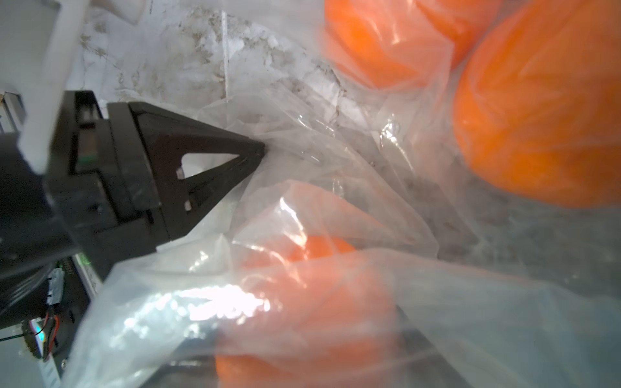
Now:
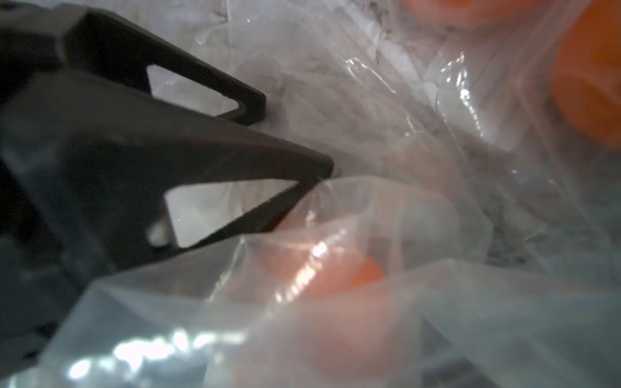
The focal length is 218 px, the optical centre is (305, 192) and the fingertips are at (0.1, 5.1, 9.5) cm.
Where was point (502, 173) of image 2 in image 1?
[431, 200]
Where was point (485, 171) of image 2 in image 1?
[420, 198]
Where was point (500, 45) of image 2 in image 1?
[420, 106]
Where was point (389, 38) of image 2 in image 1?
[345, 95]
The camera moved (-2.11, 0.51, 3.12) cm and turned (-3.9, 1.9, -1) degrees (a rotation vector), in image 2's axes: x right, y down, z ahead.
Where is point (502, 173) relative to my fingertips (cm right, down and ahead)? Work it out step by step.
Same point in image 1: (431, 200)
Lens distortion: small
With the camera's turn undone = (431, 200) rotated by (3.9, -1.9, 1) degrees = (421, 187)
Disparity in x = 421 - 502 = -81 px
Pixels from centre = 421 - 305 = 116 px
Depth = (focal length * move right - pixels from centre * move ahead) / disparity = (218 * (-2.11) - 116 * 3.12) / (-81) = (-459.98 - 361.92) / (-81) = -821.9 / (-81) = 10.1 cm
Right of the camera = (x - centre x) * depth / focal length = (502 - 305) * 10.1 / 218 = 9.1 cm
Down from the camera = (y - centre y) * depth / focal length = (173 - 192) * 10.1 / 218 = -0.9 cm
From the fingertips = (right, down, depth) - fingertips = (9.1, -0.9, 10.1) - (0.1, 5.1, 9.5) = (9.0, -6.0, 0.6) cm
Between the fingers? no
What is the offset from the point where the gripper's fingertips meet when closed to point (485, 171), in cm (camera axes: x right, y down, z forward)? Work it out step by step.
Same point in image 1: (420, 198)
Lens distortion: small
With the camera's turn undone = (420, 198) rotated by (3.9, -1.9, 1) degrees = (411, 185)
Disparity in x = 411 - 485 = -74 px
Pixels from centre = 411 - 305 = 106 px
Depth = (focal length * move right - pixels from centre * move ahead) / disparity = (218 * (-2.11) - 106 * 3.12) / (-74) = (-459.98 - 330.72) / (-74) = -790.7 / (-74) = 10.7 cm
Right of the camera = (x - centre x) * depth / focal length = (485 - 305) * 10.7 / 218 = 8.8 cm
Down from the camera = (y - centre y) * depth / focal length = (171 - 192) * 10.7 / 218 = -1.0 cm
From the fingertips = (right, down, depth) - fingertips = (8.8, -1.0, 10.7) - (0.1, 5.1, 9.5) = (8.7, -6.1, 1.2) cm
Between the fingers? no
